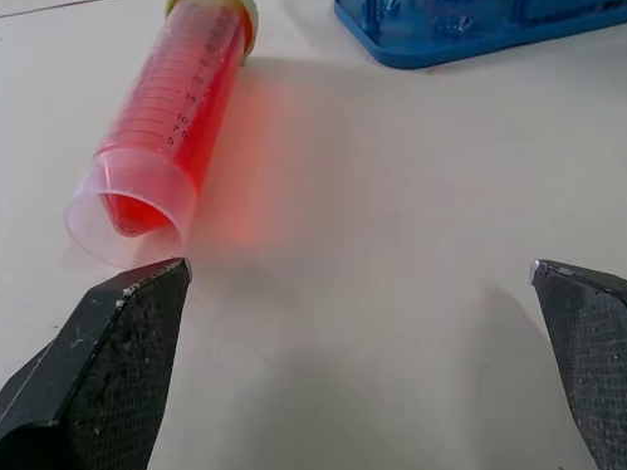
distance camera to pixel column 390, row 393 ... 10.0 cm
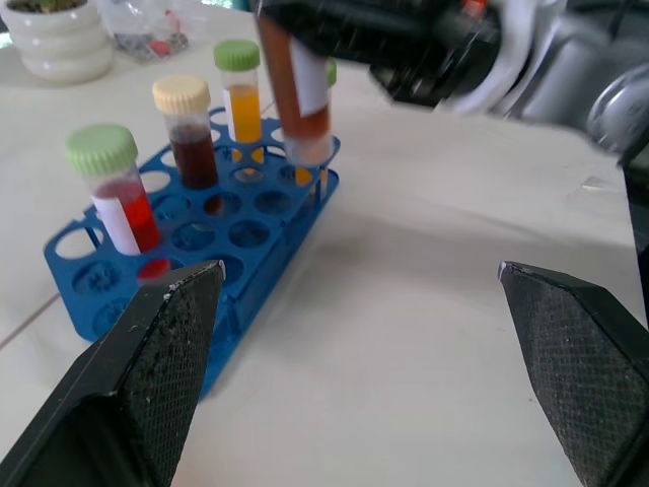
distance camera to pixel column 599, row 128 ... 20.6 cm
